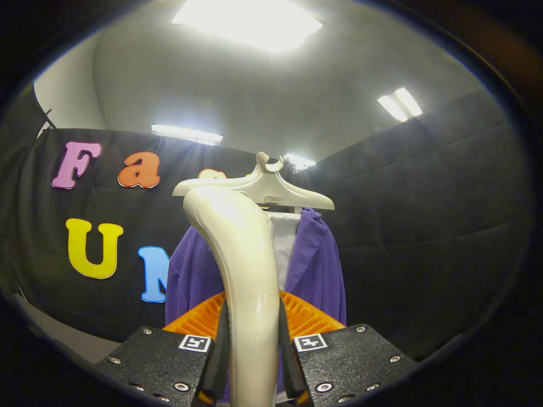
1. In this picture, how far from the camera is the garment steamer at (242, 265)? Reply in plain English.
10.5 centimeters or so.
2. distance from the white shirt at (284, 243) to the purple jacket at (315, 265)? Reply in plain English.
About 8.4 centimeters, straight-line.
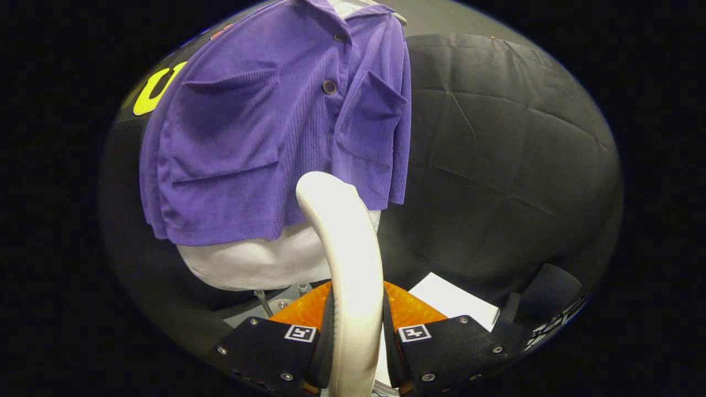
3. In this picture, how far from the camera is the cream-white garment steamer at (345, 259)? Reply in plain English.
10.7 centimeters or so.
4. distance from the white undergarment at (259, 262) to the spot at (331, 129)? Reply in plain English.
About 17.4 centimeters, straight-line.
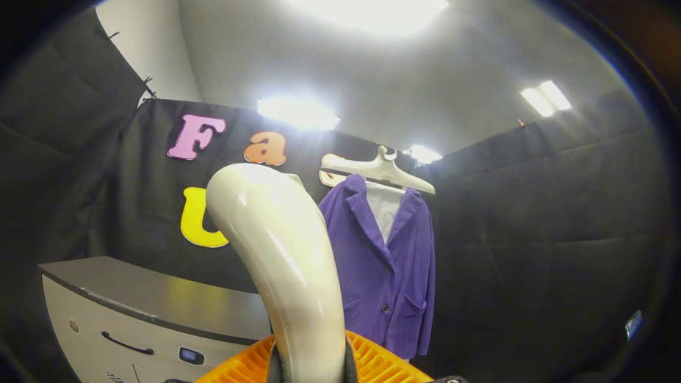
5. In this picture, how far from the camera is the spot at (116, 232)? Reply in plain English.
70.1 centimeters or so.
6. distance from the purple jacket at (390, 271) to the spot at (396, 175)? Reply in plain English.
About 32.9 centimeters, straight-line.
